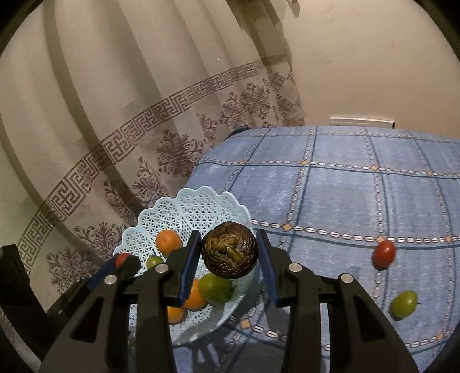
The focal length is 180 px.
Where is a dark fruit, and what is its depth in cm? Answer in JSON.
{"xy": [229, 248], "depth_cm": 10.3}
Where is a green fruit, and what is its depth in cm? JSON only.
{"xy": [216, 289], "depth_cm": 14.9}
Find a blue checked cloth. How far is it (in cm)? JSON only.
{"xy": [328, 192], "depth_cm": 22.2}
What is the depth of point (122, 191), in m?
0.33
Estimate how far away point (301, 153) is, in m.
0.30
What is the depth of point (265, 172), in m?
0.30
